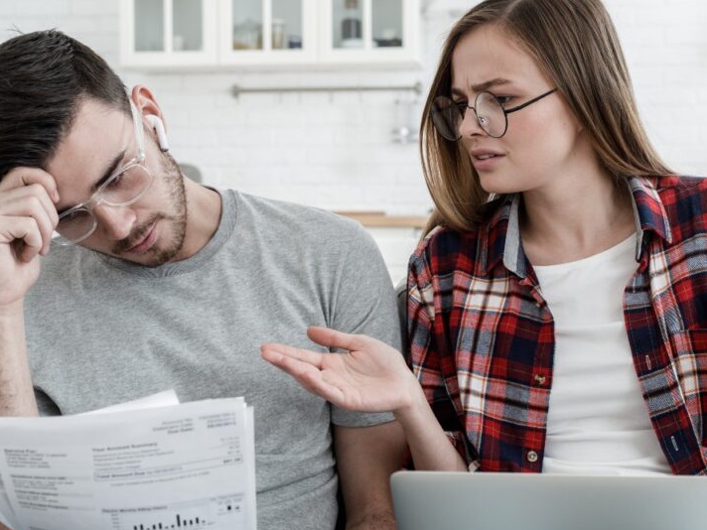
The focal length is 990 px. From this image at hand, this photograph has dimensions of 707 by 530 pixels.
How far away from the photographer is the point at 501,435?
1.49 metres

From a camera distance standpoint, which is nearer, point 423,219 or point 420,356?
point 420,356

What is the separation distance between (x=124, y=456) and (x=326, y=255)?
0.59 metres

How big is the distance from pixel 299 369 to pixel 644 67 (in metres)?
3.92

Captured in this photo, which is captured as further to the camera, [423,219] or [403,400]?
[423,219]

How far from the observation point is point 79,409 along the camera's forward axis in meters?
1.44

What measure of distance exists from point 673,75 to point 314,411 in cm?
375

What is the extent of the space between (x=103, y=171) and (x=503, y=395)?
681 mm

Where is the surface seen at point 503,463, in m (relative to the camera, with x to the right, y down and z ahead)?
(0.23, 0.30, 1.49)

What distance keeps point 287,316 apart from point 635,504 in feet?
2.14

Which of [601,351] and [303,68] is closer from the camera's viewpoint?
[601,351]

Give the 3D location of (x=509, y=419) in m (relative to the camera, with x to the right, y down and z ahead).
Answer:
(0.24, 0.23, 1.49)

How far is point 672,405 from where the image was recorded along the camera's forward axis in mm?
1410

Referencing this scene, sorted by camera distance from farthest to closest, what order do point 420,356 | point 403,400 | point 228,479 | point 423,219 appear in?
point 423,219 > point 420,356 > point 403,400 > point 228,479

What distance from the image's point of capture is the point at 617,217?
5.21ft

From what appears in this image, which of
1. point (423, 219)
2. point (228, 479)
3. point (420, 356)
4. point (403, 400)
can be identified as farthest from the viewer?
point (423, 219)

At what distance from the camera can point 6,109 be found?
1378 mm

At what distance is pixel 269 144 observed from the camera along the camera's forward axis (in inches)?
198

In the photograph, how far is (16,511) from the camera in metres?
1.11

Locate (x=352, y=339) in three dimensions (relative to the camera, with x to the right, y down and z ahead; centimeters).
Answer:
(0, 10, 132)

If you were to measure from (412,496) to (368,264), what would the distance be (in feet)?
1.84

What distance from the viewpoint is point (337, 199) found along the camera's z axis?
500 centimetres

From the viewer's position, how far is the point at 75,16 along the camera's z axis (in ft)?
16.9
